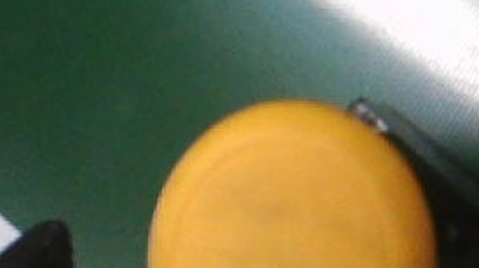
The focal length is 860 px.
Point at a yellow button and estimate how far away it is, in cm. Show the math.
Position in the image: (295, 241)
Endpoints: (148, 261), (436, 261)
Size in pixels = 436 − 148 = 288 px
True size ≈ 4.0 cm
Distance from the camera = focal length × true size / size in pixels = 860 × 4.0 / 288 = 11.9 cm
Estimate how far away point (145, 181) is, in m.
0.196
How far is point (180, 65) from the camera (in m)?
0.197
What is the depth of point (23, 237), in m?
0.105
